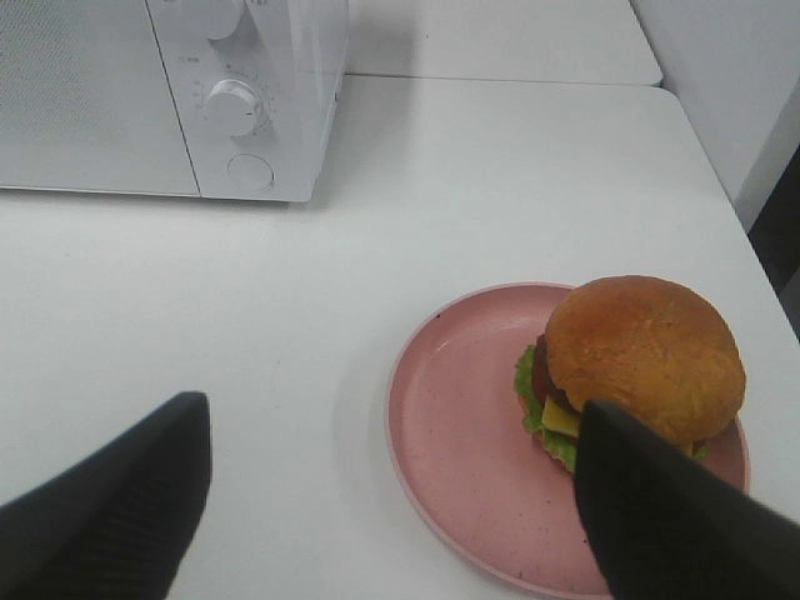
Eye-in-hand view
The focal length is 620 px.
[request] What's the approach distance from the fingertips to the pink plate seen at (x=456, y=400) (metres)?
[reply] 0.238 m
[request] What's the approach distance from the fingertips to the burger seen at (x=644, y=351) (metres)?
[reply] 0.173 m
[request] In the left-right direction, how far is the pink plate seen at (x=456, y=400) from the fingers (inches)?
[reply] 1.6 in to the right
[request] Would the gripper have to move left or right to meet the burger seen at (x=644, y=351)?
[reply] Right
